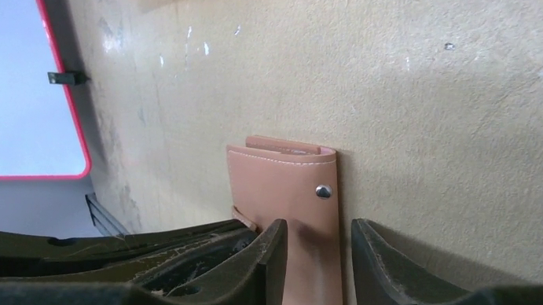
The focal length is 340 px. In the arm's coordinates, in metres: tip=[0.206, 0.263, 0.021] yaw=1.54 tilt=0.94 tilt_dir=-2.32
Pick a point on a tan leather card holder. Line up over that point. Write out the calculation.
Tan leather card holder: at (283, 172)
Spot straight below the gripper: (323, 223)
Gap right in the image ~ -0.022 m
Gap up in the image ~ 0.020 m
Image right, in the arm's axes = (cos(yaw), sin(yaw)) = (cos(1.54), sin(1.54)) = (0.031, 1.000)
Image up, in the arm's axes = (-sin(yaw), cos(yaw)) = (-1.000, 0.031)
Move = gap right * image right + gap up * image up = -0.022 * (0.031, 1.000) + 0.020 * (-1.000, 0.031) = (-0.021, -0.021) m
Goal = tip + move = (0.206, 0.263) + (-0.021, -0.021) = (0.185, 0.242) m
Length of the move = sqrt((-0.021)**2 + (-0.021)**2) = 0.030 m
Lined up before the move (within 0.02 m)? 0.030 >= 0.02, so no
